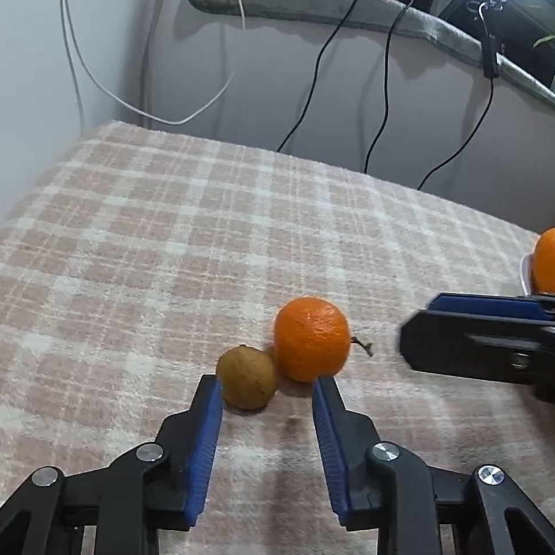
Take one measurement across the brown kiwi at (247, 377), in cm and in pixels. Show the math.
Actual size: about 2.8 cm
Edge pixels: (238, 346), (258, 411)
Size in the image = sqrt((258 - 238)^2 + (411 - 346)^2) = 68 px
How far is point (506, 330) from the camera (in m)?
0.087
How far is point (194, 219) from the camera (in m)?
0.219
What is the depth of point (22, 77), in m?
0.155
